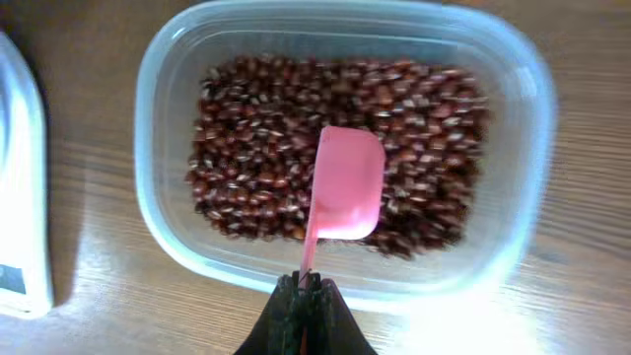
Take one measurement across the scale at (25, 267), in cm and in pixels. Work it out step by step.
Real span ≈ 18.8 cm
Opposite edges: (26, 65), (26, 318)
Span in pixels = 318 − 65 = 253 px
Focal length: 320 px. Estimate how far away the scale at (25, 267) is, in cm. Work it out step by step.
Distance from the camera = focal length × real span / span in pixels = 320 × 18.8 / 253 = 23.8 cm
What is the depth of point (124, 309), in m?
0.244
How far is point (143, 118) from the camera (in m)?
0.136
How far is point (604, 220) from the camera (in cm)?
17.5
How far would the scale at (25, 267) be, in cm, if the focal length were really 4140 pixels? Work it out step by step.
Distance from the camera = focal length × real span / span in pixels = 4140 × 18.8 / 253 = 307.6 cm
